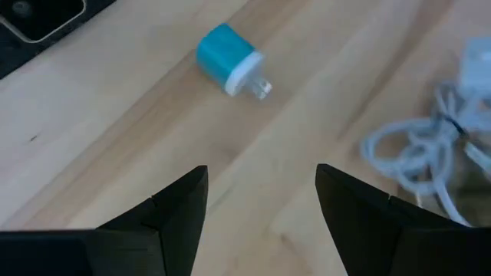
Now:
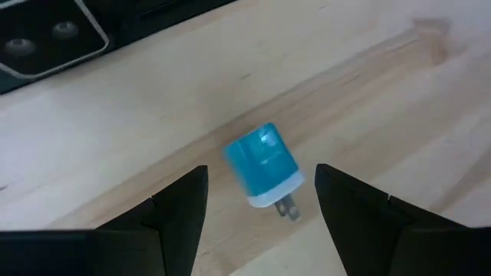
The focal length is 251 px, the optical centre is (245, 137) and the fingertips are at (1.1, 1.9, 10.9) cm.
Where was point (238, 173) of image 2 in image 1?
[211, 73]
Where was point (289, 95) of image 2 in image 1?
[238, 15]
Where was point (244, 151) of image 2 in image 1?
[207, 49]
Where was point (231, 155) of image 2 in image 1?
[200, 59]
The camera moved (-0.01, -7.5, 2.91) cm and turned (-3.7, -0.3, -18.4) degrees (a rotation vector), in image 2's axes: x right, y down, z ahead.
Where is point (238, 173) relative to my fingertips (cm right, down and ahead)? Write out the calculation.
In image 1: (211, 73)
Lens distortion: small
Corrected for the turn = (211, 73) rotated by (3.7, 0.3, 18.4) degrees = (237, 48)
Disparity in y = 48 - 173 = -125 px
Pixels from centre = 48 - 137 = -89 px
Depth = (focal length * move down - pixels from centre * move ahead) / disparity = (251 * (-7.5) - (-89) * 2.91) / (-125) = (-1882.5 - (-258.99)) / (-125) = -1623.51 / (-125) = 13.0 cm
Right of the camera = (x - centre x) * depth / focal length = (238 - 245) * 13.0 / 251 = -0.4 cm
Down from the camera = (y - centre y) * depth / focal length = (173 - 137) * 13.0 / 251 = 1.9 cm
From the fingertips = (right, down, depth) - fingertips = (-0.4, 1.9, 13.0) - (1.1, 1.9, 10.9) = (-1.5, 0.0, 2.1) cm
Between the fingers? no
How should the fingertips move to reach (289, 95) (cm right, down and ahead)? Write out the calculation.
In image 1: (238, 15)
Lens distortion: small
Corrected for the turn = (238, 15) rotated by (3.7, 0.3, 18.4) degrees = (282, -1)
Disparity in y = -1 - 95 = -96 px
Pixels from centre = -1 - 137 = -138 px
Depth = (focal length * move down - pixels from centre * move ahead) / disparity = (251 * (-7.5) - (-138) * 2.91) / (-96) = (-1882.5 - (-401.58)) / (-96) = -1480.92 / (-96) = 15.4 cm
Right of the camera = (x - centre x) * depth / focal length = (289 - 245) * 15.4 / 251 = 2.7 cm
Down from the camera = (y - centre y) * depth / focal length = (95 - 137) * 15.4 / 251 = -2.6 cm
From the fingertips = (right, down, depth) - fingertips = (2.7, -2.6, 15.4) - (1.1, 1.9, 10.9) = (1.6, -4.5, 4.5) cm
Between the fingers? no
